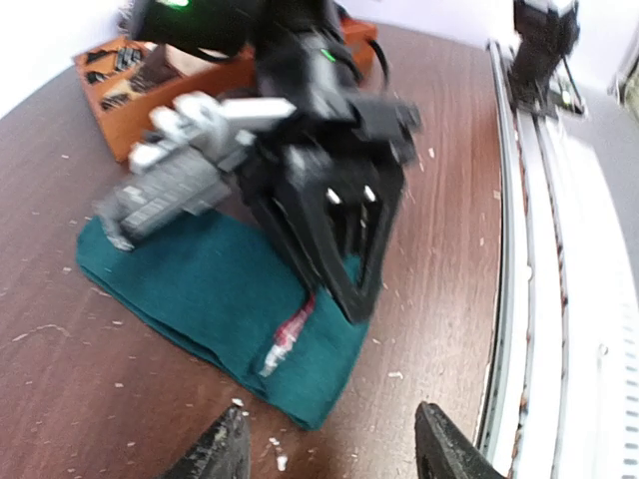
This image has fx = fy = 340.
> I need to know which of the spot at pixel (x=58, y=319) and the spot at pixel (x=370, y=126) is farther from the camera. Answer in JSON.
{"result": "spot at pixel (x=58, y=319)"}
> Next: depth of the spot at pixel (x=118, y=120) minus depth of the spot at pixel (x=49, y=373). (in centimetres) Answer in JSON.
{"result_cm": 8.5}
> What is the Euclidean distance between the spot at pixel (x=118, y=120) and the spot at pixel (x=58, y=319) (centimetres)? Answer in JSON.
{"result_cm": 17.0}
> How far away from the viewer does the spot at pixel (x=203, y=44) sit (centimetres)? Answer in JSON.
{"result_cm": 14.0}
